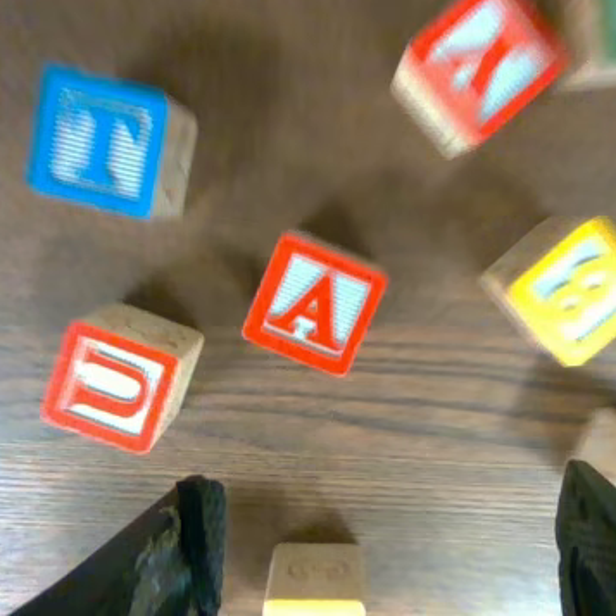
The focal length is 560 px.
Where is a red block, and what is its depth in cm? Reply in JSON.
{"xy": [320, 294], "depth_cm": 14.8}
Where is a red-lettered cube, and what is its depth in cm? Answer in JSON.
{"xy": [126, 359], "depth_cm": 14.8}
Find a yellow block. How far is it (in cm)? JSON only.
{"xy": [584, 294], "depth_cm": 15.1}
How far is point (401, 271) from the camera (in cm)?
17.8
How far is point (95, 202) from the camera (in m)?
0.141
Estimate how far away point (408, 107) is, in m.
0.170
